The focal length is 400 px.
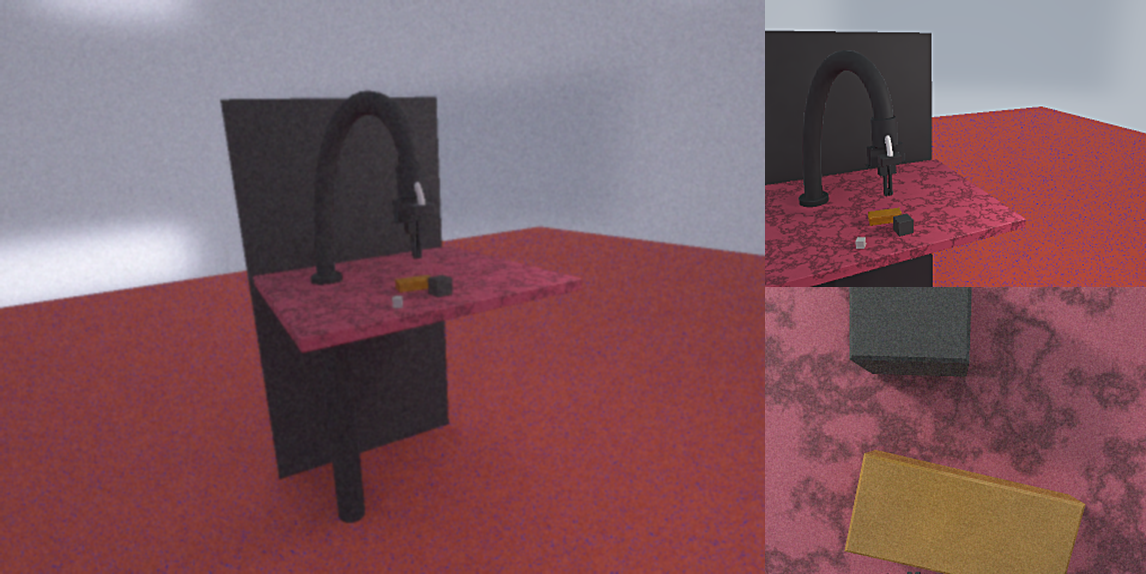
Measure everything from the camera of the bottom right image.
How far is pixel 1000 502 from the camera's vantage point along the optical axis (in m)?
0.159

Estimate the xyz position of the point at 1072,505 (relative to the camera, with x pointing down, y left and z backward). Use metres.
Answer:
(0.031, -0.047, -0.160)

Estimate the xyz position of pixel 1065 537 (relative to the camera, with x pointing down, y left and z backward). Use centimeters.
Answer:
(4.4, -4.5, -16.0)

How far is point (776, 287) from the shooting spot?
0.185m

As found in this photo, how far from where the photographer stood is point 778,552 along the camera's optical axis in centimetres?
18.6

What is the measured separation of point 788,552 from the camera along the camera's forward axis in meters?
0.186

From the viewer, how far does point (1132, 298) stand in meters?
0.185

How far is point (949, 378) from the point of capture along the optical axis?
0.607 feet

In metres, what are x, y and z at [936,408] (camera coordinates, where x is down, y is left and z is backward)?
(-0.009, 0.008, -0.185)

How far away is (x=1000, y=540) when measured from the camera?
0.160m

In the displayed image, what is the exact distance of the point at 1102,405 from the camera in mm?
185

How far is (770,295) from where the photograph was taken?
0.606ft
